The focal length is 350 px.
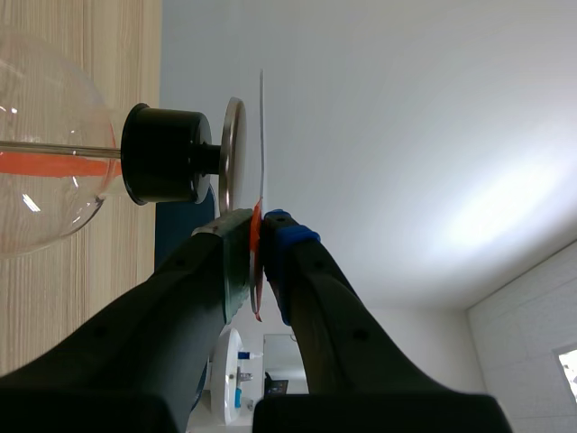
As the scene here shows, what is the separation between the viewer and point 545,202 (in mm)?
1577

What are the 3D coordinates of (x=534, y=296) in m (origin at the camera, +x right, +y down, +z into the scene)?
(1.458, 0.497, 2.115)

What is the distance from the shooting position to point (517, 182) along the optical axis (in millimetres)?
1467

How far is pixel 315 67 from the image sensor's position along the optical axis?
3.410 ft

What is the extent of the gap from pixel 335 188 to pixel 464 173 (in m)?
0.528

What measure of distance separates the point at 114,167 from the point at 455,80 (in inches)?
46.03

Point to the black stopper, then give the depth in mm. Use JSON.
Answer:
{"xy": [162, 153], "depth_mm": 124}

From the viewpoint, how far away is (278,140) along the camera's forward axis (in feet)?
4.252

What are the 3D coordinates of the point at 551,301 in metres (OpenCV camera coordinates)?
(1.473, 0.499, 1.993)

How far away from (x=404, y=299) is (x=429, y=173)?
57.17 inches

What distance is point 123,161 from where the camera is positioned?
0.404 feet

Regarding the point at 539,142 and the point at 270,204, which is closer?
the point at 539,142

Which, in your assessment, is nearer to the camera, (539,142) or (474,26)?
(474,26)

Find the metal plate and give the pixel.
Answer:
(232, 153)

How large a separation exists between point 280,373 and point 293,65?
8.189 feet

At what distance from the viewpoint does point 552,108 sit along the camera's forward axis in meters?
1.155

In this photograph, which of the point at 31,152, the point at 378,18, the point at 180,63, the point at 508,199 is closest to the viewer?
the point at 31,152

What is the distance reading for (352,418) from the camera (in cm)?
4.2

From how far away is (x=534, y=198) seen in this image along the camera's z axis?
61.40 inches
